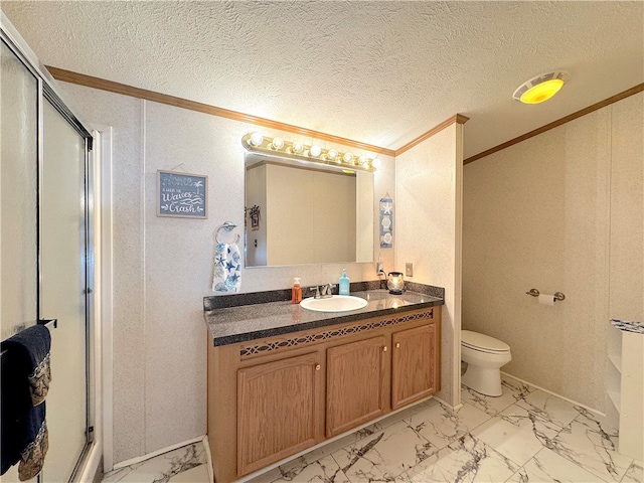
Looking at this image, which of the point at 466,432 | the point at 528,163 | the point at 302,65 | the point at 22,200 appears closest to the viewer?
the point at 22,200

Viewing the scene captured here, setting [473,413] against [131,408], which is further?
[473,413]

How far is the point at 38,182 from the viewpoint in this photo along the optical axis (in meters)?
0.89

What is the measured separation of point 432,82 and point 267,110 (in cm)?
104

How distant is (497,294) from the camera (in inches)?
96.0

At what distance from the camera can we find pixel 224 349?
1171mm

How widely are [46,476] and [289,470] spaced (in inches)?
41.3

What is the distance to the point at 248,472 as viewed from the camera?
1.22m

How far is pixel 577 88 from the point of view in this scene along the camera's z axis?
1.63m

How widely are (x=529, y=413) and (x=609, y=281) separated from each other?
44.0 inches

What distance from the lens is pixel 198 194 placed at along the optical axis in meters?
1.55

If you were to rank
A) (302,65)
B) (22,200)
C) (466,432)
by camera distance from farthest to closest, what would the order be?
(466,432)
(302,65)
(22,200)

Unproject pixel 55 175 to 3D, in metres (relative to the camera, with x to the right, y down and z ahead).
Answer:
(-1.12, -0.28, 1.04)

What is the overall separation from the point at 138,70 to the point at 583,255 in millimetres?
3167

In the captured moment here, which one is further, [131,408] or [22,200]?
[131,408]

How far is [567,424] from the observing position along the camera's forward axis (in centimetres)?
172

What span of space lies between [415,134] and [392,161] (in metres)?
0.34

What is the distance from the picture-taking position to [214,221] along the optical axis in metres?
1.61

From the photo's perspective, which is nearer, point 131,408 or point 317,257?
point 131,408

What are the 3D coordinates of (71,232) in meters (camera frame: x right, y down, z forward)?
(-1.18, -0.04, 1.16)

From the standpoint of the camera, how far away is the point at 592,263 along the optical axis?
1.84 m

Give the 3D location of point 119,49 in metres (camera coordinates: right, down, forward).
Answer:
(-0.95, -0.90, 1.15)

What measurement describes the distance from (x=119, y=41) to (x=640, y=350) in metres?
3.23
